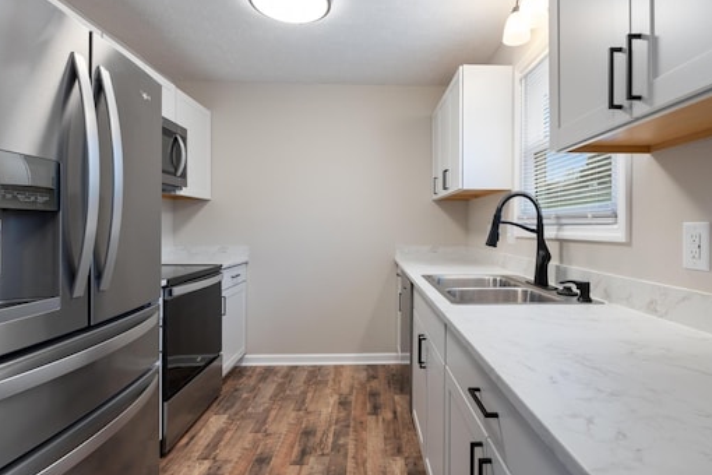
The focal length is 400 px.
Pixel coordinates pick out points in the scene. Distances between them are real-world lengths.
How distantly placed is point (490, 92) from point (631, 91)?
1.64 meters

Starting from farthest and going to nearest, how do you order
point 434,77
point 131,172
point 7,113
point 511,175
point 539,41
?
point 434,77, point 511,175, point 539,41, point 131,172, point 7,113

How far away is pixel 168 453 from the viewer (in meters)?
2.14

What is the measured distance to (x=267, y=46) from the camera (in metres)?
2.71

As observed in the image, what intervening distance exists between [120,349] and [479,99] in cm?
214

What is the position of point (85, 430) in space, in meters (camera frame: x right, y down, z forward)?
(-0.72, 0.52, 1.14)

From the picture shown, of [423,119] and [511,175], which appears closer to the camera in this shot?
[511,175]

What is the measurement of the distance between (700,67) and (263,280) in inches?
128

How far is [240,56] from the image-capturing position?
289 centimetres

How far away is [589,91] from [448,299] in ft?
2.73

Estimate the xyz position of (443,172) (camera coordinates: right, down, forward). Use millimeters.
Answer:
(650, -479, 2852)

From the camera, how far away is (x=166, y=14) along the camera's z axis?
233cm

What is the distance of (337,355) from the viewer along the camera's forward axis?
11.4ft

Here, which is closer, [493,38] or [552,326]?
[552,326]

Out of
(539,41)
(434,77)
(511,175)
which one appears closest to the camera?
(539,41)

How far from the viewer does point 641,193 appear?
1229 mm

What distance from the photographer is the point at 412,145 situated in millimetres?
3421

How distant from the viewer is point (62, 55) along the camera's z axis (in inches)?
40.8

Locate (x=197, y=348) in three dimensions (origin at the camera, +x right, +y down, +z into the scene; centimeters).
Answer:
(-93, 65, 244)

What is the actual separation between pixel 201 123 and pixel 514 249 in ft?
8.43

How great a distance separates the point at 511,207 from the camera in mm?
2466

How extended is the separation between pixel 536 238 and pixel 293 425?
5.76ft

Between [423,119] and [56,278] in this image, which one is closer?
[56,278]
